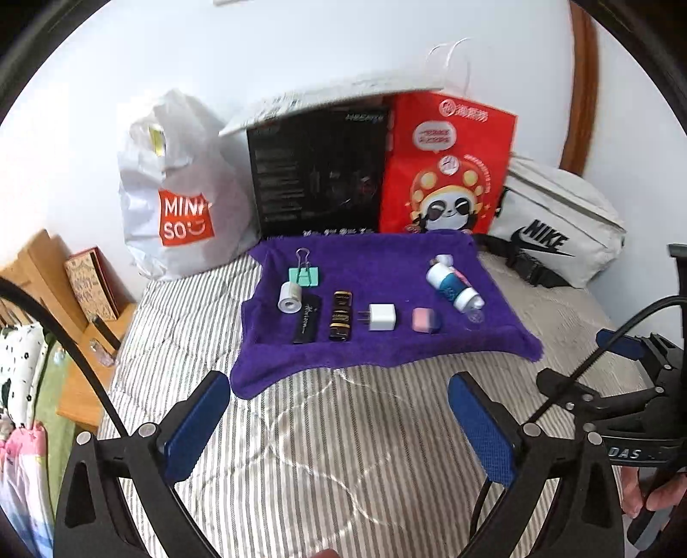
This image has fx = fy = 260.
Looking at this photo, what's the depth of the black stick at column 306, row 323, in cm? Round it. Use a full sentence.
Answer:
The black stick at column 306, row 323 has a depth from the camera of 32 cm.
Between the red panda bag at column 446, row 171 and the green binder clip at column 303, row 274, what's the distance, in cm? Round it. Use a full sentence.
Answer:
The distance of the red panda bag at column 446, row 171 from the green binder clip at column 303, row 274 is about 29 cm.
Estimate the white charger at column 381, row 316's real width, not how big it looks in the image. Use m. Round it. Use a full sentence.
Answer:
The white charger at column 381, row 316 has a width of 0.03 m.
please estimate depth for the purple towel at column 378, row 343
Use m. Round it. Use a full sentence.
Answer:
Looking through the camera, the purple towel at column 378, row 343 is about 0.27 m away.
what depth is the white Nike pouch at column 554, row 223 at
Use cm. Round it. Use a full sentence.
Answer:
Along the camera's viewing axis, the white Nike pouch at column 554, row 223 is 36 cm out.
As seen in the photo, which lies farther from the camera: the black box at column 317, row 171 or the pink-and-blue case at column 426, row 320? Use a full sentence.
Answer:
Looking at the black box at column 317, row 171 and the pink-and-blue case at column 426, row 320, the one further back is the black box.
